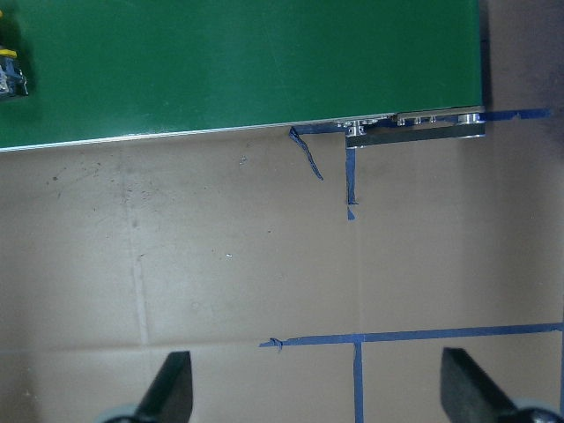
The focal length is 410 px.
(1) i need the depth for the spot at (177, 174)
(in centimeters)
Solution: 45.4cm
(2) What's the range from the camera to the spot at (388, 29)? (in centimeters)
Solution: 36.3cm
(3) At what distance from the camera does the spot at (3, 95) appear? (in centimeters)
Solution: 37.4cm
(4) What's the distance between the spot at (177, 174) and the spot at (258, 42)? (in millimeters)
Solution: 170mm
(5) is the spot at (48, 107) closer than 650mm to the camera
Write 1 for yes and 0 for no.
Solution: 1
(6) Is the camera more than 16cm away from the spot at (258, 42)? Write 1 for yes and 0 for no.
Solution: 1
